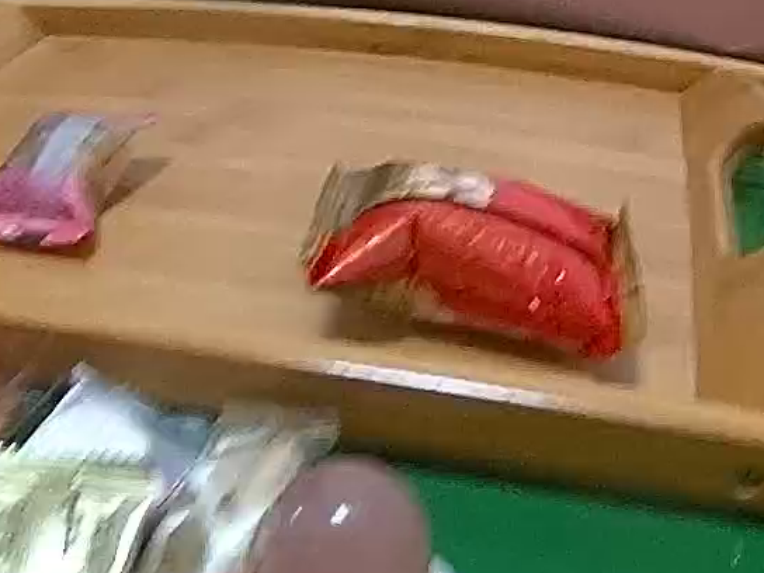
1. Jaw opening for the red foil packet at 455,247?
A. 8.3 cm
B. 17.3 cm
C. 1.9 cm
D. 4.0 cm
D.
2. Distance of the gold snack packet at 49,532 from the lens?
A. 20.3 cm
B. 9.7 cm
A.
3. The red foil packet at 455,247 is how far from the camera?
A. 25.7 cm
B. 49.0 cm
A.
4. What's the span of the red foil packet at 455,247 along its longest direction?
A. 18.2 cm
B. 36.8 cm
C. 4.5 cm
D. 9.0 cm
D.
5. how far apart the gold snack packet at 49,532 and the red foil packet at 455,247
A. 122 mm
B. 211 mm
A.
